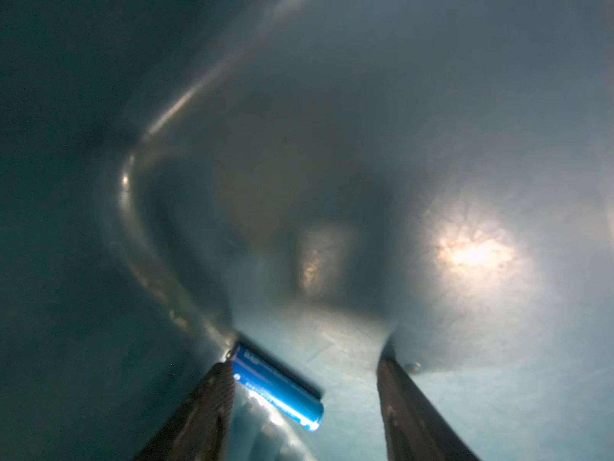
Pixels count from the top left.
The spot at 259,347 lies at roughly 10.2 cm from the camera.
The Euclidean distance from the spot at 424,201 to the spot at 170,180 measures 7.4 cm.
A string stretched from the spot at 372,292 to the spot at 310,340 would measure 3.1 cm.
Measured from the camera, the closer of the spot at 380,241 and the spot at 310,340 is the spot at 380,241.
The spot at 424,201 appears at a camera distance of 6.7 cm.
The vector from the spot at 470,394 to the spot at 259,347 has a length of 7.8 cm.
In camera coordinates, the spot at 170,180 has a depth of 8.0 cm.
